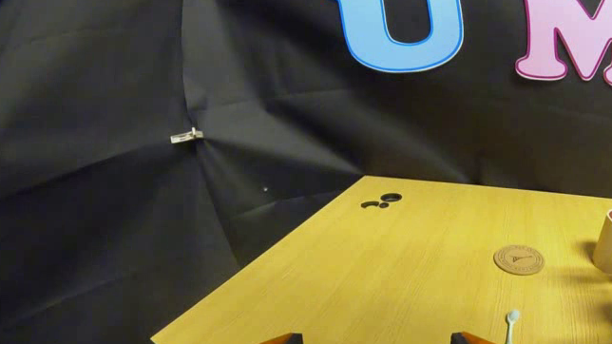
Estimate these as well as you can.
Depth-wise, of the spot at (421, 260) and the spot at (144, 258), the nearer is the spot at (421, 260).
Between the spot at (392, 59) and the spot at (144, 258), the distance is 83 centimeters.
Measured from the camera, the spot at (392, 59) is 66 centimeters away.
